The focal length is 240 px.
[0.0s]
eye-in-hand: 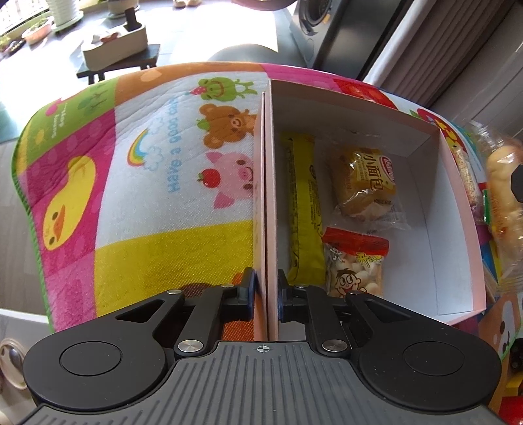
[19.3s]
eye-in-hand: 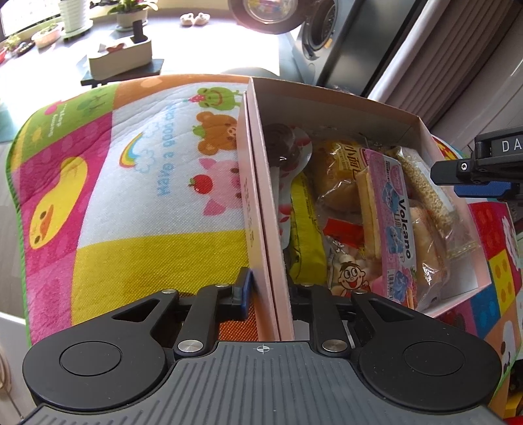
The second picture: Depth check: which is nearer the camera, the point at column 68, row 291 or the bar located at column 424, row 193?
The point at column 68, row 291 is the nearer one.
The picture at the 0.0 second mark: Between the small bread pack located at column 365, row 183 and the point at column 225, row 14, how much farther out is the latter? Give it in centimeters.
The point at column 225, row 14 is 114.0cm farther back.
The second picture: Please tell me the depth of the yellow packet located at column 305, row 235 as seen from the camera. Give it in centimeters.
I'd estimate 17.1cm.
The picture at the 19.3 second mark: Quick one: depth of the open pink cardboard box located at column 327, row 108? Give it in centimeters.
The depth is 19.3cm.
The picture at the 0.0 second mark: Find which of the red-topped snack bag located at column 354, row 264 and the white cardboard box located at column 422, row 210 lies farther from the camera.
The white cardboard box is the more distant one.
